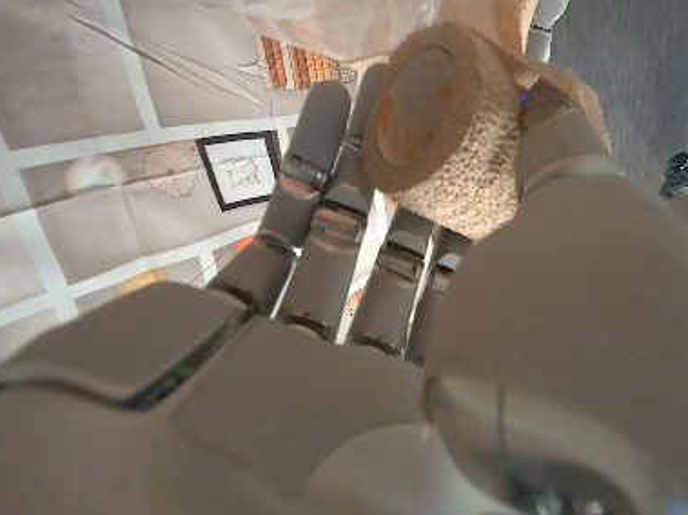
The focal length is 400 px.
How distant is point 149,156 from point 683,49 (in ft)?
6.27

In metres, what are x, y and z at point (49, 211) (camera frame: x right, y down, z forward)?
(-0.301, -0.045, 0.476)

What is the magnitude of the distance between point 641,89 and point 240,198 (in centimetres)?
177.7

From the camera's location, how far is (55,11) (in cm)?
46.9

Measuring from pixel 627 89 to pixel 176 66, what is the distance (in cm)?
181.8

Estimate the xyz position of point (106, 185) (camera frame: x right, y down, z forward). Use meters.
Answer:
(-0.264, -0.076, 0.506)

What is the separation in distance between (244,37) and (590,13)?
1.74 metres

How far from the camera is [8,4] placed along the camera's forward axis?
446 mm

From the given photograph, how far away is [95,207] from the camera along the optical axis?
50.3cm

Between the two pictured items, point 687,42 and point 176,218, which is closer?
point 176,218

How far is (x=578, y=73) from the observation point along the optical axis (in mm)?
1698

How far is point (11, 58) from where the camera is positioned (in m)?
0.45

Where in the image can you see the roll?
(445, 126)

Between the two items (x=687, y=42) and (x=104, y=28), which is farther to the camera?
(x=687, y=42)

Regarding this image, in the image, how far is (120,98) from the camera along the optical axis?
0.51 m

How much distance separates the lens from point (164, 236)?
559 mm

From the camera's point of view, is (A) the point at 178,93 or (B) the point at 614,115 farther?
(B) the point at 614,115

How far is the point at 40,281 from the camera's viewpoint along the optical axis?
48.5cm
